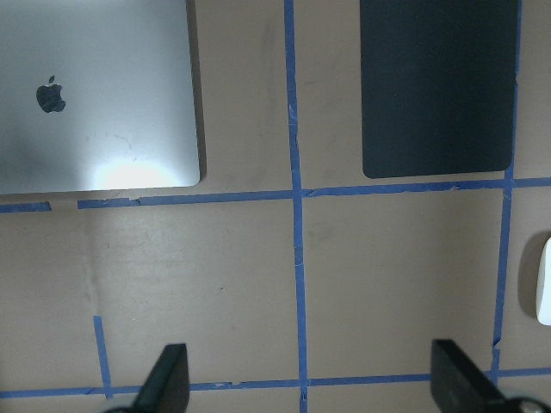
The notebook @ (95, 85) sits 42.2 cm from the camera.
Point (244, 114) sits 43.5 cm from the camera.
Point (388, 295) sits 47.7 cm from the camera.
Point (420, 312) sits 48.1 cm from the camera.
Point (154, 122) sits 43.0 cm from the camera.
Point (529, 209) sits 45.4 cm from the camera.
